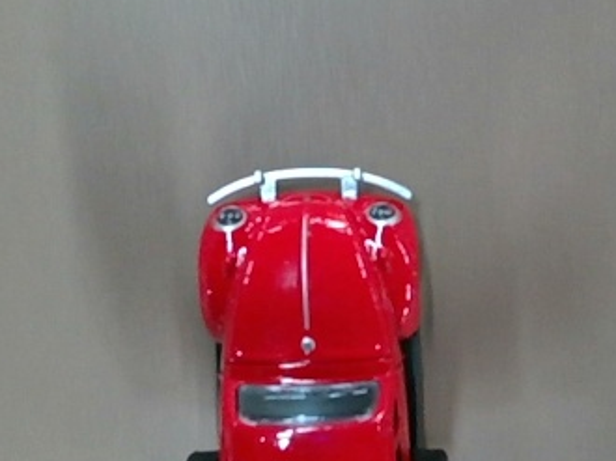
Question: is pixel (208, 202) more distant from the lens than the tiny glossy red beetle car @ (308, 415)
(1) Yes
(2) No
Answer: 1

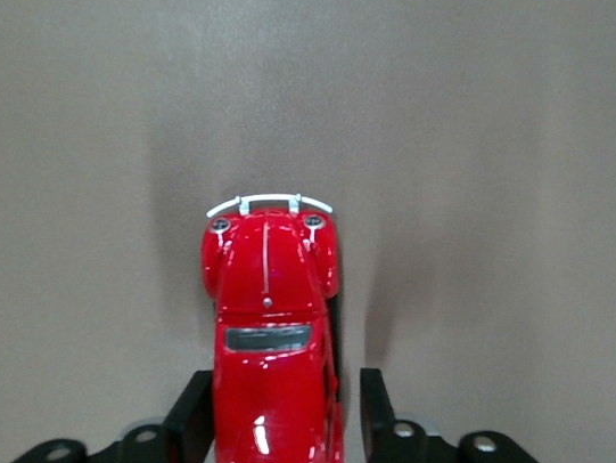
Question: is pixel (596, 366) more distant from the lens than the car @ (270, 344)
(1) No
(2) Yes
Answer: 2

